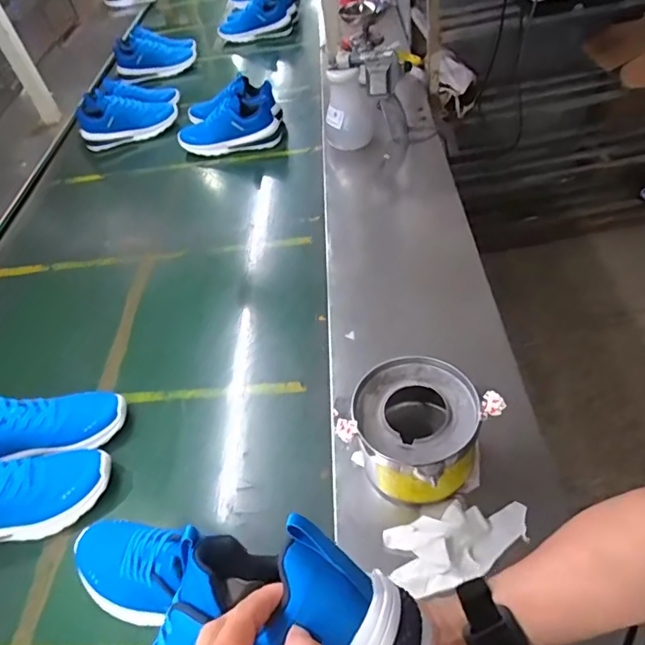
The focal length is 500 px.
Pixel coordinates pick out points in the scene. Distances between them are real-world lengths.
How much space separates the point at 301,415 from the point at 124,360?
0.468 metres

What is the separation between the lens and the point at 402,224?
1.303 meters

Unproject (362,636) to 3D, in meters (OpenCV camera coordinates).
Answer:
(0.022, 0.171, 0.271)

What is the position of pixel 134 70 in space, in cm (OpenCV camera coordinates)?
(-60.3, -80.8, 159.9)

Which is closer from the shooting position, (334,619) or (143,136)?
(334,619)

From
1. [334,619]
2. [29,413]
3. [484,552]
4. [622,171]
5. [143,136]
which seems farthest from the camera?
[622,171]

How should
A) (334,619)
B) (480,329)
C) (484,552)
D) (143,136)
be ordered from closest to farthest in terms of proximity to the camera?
(334,619), (484,552), (480,329), (143,136)

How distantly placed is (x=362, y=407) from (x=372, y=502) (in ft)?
0.419

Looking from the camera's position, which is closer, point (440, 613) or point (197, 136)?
point (440, 613)

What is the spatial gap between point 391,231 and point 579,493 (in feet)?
2.533

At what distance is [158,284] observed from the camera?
1013mm

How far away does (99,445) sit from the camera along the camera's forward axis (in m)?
0.709

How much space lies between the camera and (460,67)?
1388 mm

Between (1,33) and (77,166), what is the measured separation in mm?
340

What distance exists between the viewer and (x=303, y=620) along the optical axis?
26.8 centimetres

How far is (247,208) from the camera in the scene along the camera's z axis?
1284 mm

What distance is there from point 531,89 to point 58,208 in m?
1.284

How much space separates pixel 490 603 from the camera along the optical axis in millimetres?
340

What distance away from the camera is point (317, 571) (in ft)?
0.911

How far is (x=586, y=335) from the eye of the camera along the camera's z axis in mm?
1523

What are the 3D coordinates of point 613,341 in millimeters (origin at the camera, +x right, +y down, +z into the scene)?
(876, 56, 1498)

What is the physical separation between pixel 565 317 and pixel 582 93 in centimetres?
65.2

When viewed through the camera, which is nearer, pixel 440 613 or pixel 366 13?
pixel 440 613
